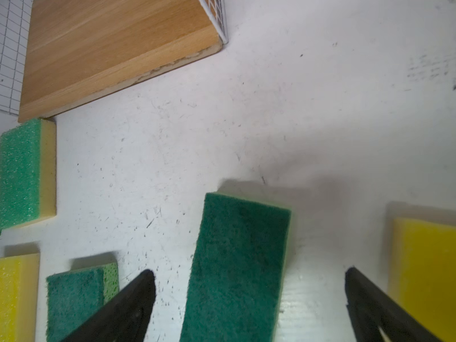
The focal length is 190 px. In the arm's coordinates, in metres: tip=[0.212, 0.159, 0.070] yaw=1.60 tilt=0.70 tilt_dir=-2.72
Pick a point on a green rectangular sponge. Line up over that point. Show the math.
Green rectangular sponge: pixel (236, 274)
Spot straight below the gripper: (266, 254)
Offset right in the picture ≈ -0.022 m
Offset up in the picture ≈ -0.015 m
Picture right, in the arm's axes = (cos(yaw), sin(yaw)) = (cos(1.60), sin(1.60)) = (-0.029, 1.000)
Picture up, in the arm's axes = (-sin(yaw), cos(yaw)) = (-1.000, -0.029)
Move = offset right · picture right + offset up · picture up = -0.022 · (-0.029, 1.000) + (-0.015) · (-1.000, -0.029) = (0.016, -0.022) m
New position = tip + move = (0.212, 0.159) + (0.016, -0.022) = (0.228, 0.137) m
Length of the move = √(0.016² + (-0.022)²) = 0.027 m
Lined up already (within 0.02 m)? 0.027 ≥ 0.02, so no
